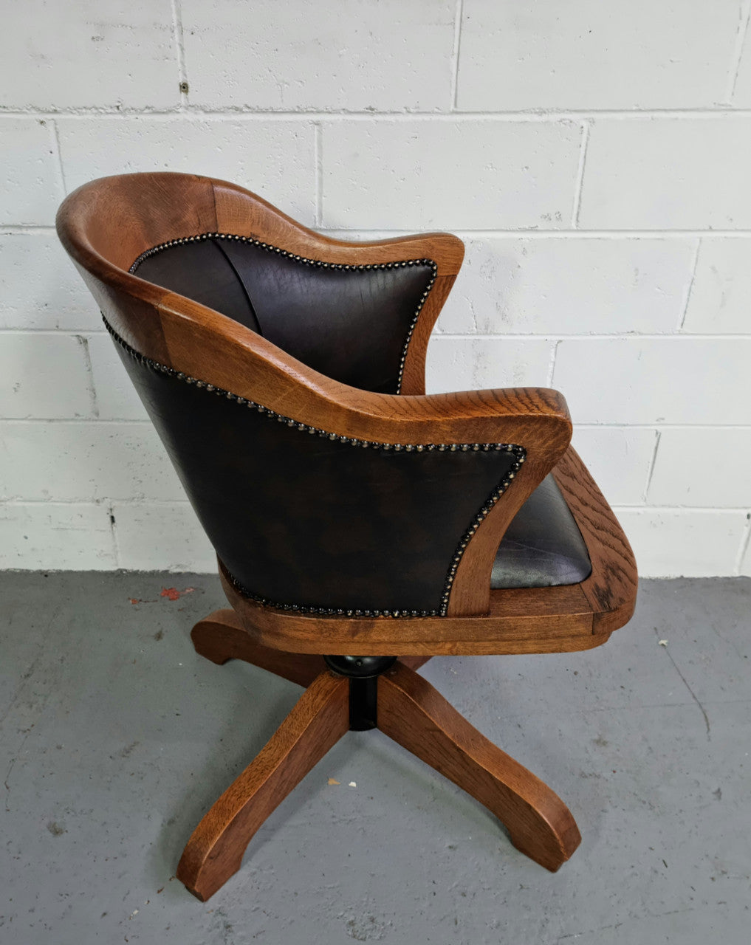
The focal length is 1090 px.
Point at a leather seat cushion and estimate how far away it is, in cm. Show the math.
Position in the image: (541, 544)
Edge pixels: (525, 587), (560, 492)
Apparent size = √((560 − 525)² + (587 − 492)²) = 101 px
True size ≈ 12.1 cm
Distance from the camera = focal length × true size / apparent size = 1090 × 12.1 / 101 = 130.6 cm
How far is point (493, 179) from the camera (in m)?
1.678
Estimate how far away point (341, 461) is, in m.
1.135
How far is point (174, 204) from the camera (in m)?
1.383
